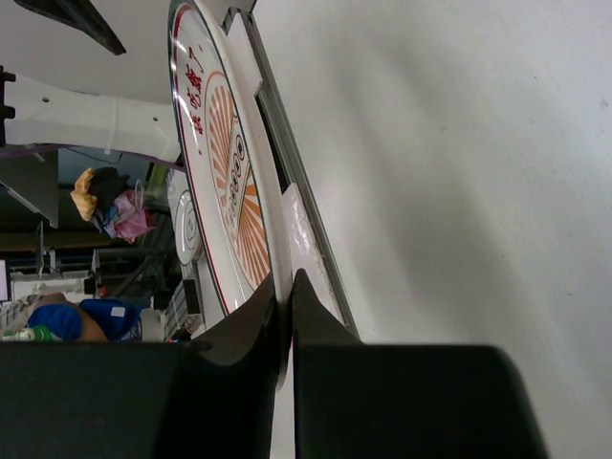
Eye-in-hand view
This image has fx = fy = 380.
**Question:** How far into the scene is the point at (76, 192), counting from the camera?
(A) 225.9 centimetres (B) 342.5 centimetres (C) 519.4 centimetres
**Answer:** A

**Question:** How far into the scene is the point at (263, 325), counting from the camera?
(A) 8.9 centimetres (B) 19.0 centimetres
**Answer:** A

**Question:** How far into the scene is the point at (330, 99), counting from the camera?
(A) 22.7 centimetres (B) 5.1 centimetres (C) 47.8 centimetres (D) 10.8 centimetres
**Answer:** C

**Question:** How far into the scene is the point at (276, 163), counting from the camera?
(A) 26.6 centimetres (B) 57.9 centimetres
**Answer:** B

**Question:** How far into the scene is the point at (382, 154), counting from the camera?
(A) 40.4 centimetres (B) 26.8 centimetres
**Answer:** A

